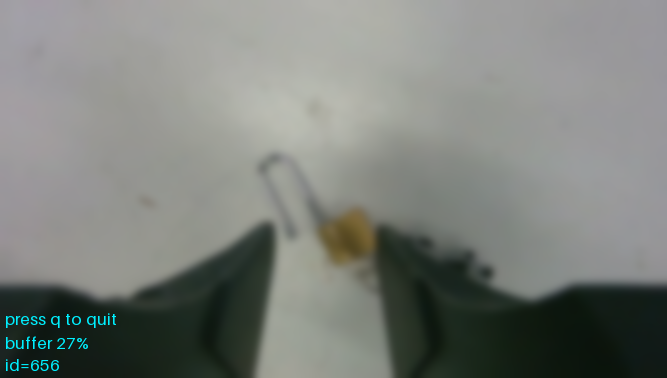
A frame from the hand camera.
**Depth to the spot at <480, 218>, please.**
205 millimeters, roughly.

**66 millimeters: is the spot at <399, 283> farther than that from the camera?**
yes

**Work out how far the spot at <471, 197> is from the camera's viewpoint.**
204 millimeters, roughly.

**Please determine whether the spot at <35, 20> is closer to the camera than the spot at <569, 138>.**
no

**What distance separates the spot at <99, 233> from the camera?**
236 millimeters or so.

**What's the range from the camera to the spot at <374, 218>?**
Its depth is about 212 millimeters.

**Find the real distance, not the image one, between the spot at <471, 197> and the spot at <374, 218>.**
Close to 59 millimeters.

